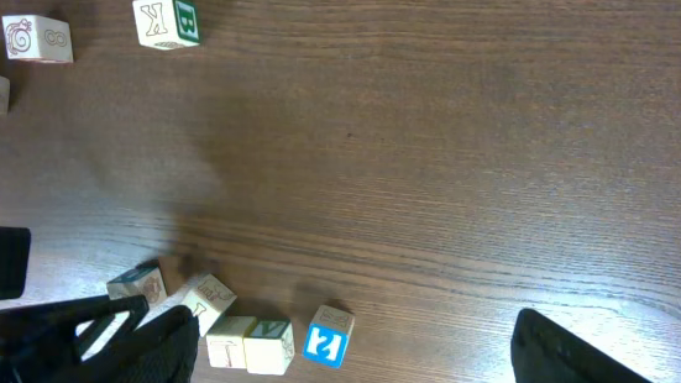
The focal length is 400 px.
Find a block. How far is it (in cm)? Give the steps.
Pixel: (164, 14)
Edge pixels: (137, 26), (197, 17)
Apparent span = √((197 - 137)² + (26 - 17)²) = 61 px
Real span ≈ 4.1 cm
Depth = focal length × real span / apparent span = 400 × 4.1 / 61 = 26.9 cm
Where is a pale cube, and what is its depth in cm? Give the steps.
Pixel: (36, 33)
Edge pixels: (37, 16), (37, 61)
Apparent span = 61 - 16 = 45 px
Real span ≈ 3.2 cm
Depth = focal length × real span / apparent span = 400 × 3.2 / 45 = 28.4 cm
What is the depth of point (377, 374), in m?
0.33
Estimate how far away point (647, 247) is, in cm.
27.5
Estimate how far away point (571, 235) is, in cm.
28.2
